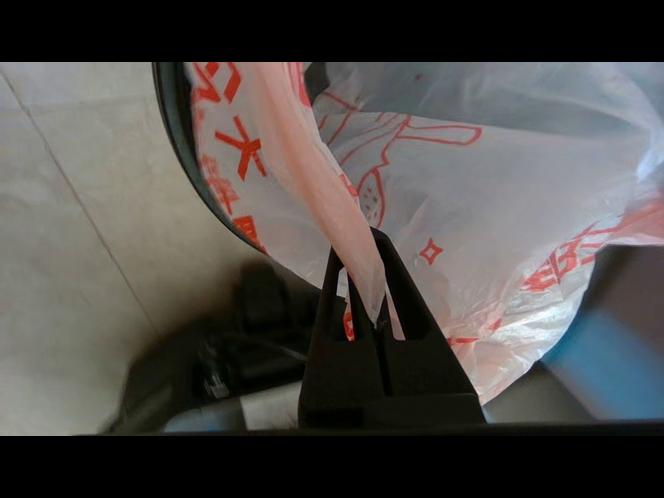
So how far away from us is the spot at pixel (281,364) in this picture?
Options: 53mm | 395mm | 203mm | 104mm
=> 395mm
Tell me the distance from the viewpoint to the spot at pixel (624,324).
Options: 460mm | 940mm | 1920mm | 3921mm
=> 940mm
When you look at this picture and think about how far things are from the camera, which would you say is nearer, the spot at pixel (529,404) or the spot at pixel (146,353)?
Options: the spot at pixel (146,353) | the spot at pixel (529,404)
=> the spot at pixel (146,353)
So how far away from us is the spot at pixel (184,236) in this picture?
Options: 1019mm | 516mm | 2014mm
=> 516mm
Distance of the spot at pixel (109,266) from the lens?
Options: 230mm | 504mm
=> 504mm
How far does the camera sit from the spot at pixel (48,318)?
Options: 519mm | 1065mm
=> 519mm
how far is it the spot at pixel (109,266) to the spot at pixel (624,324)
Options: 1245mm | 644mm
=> 1245mm
